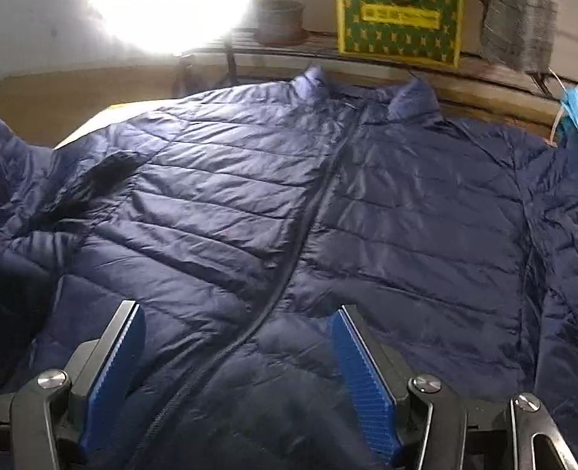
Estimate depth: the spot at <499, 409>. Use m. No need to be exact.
About 0.07 m
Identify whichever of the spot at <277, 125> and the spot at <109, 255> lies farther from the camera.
The spot at <277, 125>
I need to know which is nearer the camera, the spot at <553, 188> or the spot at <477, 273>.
The spot at <477, 273>
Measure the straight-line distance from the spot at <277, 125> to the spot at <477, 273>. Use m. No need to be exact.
About 0.31 m
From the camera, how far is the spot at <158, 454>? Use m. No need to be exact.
About 0.16 m
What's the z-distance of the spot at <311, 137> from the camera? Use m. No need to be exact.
About 0.44 m
